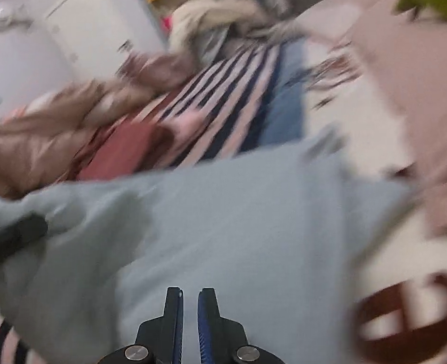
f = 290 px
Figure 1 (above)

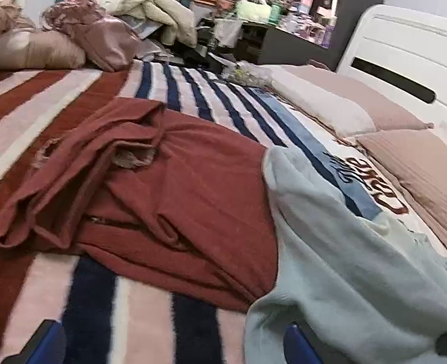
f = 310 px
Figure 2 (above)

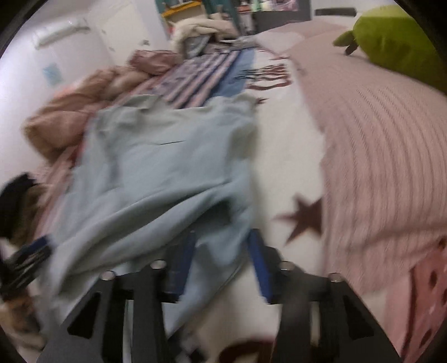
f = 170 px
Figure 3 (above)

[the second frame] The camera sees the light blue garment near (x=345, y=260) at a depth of 8 inches.
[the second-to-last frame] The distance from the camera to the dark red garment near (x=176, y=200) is 9 inches.
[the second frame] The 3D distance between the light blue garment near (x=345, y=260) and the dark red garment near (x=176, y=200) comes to 5 inches.
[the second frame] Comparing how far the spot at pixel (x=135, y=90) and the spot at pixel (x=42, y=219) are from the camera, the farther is the spot at pixel (x=135, y=90).
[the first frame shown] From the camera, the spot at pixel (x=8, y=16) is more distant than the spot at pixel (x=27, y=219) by 81 inches.
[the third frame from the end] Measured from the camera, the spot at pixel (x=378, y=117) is 12 inches away.
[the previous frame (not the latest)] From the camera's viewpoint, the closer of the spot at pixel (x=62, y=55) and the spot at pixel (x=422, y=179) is the spot at pixel (x=422, y=179).
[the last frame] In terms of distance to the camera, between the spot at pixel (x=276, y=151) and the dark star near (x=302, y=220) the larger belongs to the spot at pixel (x=276, y=151).
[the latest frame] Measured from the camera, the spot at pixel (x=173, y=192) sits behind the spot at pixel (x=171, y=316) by 2 inches.
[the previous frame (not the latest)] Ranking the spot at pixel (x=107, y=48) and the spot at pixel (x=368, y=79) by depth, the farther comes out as the spot at pixel (x=368, y=79).
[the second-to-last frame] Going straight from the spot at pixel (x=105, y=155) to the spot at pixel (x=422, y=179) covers 24 inches.
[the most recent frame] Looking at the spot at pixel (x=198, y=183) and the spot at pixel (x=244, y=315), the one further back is the spot at pixel (x=198, y=183).
